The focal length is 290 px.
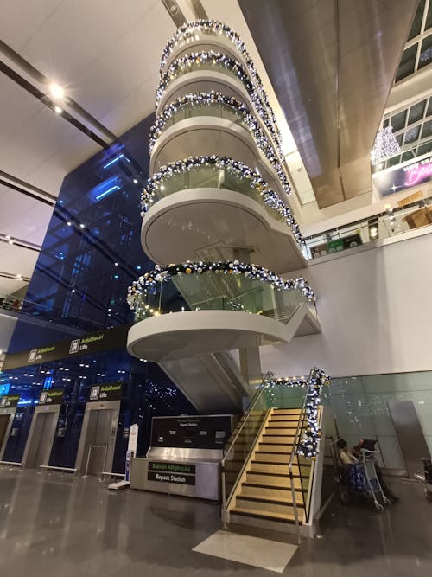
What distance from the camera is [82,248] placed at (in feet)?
41.3

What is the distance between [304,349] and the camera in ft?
30.2

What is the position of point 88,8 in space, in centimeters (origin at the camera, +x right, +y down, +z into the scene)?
(-414, -909, 942)

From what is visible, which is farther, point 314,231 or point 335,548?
point 314,231

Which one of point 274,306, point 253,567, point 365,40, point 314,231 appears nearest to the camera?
point 253,567

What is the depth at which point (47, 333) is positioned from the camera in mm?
12016

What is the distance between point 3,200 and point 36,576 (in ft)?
57.1

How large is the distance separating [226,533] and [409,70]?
16.8 metres

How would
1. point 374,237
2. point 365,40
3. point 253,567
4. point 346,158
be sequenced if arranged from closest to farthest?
point 253,567
point 365,40
point 374,237
point 346,158

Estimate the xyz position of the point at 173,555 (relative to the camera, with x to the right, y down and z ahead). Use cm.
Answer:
(-50, 313, 340)

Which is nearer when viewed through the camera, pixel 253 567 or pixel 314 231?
pixel 253 567

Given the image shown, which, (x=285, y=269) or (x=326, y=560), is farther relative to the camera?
(x=285, y=269)

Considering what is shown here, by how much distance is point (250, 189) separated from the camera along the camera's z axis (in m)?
7.08

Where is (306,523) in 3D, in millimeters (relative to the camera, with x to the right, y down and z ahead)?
(1246, 3243, 4004)

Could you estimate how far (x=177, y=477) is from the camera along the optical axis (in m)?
6.36

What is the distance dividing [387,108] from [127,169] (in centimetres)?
1200

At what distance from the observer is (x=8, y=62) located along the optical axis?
1064 centimetres

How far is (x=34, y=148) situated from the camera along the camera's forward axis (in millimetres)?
13633

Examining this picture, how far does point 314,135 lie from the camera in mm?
10516

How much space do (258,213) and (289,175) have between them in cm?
1057

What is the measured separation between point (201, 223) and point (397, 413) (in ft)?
23.6

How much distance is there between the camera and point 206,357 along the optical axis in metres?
6.70

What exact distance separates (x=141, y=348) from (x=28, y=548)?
9.77 ft
